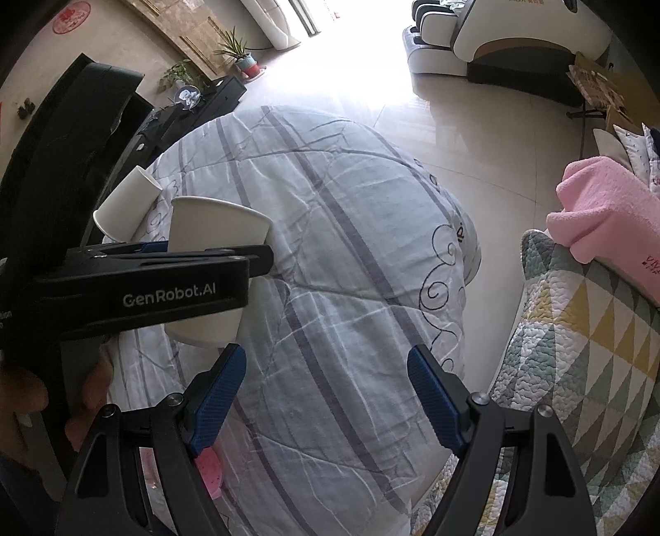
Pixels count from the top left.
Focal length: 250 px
Of the spot at pixel (343,210) and the spot at pixel (443,395), the lower depth value goes to the spot at pixel (443,395).
The spot at pixel (431,474) sits 12.3 cm from the camera.
Looking at the spot at pixel (182,242) and the spot at pixel (364,156), what sits nearer the lens is the spot at pixel (182,242).
Looking through the camera, the spot at pixel (301,370) is about 15.0 cm away.
In this image, the depth of the spot at pixel (444,334) is roughly 13.4 cm.
